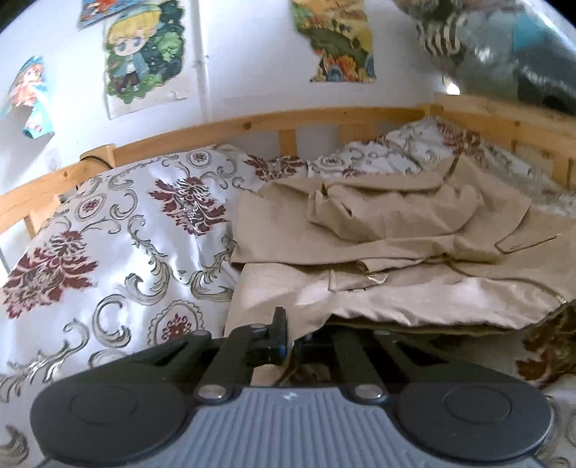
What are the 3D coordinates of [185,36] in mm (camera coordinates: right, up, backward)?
(-303, 617, -540)

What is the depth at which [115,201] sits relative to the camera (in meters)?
0.39

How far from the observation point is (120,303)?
0.25 metres

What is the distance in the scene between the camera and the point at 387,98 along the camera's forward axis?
77.1 centimetres

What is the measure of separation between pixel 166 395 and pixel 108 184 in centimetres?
52.4

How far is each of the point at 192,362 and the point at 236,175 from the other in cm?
59.5

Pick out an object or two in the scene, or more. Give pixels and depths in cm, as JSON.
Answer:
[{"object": "wooden bed rail", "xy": [252, 122], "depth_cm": 66.0}, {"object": "large beige garment", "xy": [396, 230], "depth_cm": 36.9}, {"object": "floral bed cover", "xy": [126, 234], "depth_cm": 35.1}]

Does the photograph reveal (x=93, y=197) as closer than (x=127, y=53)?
Yes

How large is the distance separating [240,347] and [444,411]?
64mm

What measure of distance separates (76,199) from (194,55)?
51.5 cm

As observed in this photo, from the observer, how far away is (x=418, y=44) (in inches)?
27.09

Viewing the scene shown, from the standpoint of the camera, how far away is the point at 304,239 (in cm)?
40.6

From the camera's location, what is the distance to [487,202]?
0.41 metres

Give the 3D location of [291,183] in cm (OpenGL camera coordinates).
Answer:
(0.2, 13.4, -53.1)

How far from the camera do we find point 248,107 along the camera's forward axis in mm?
693

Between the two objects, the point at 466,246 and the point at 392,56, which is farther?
the point at 392,56

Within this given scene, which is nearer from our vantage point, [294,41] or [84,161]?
[84,161]

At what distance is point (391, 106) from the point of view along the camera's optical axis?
78.6 centimetres
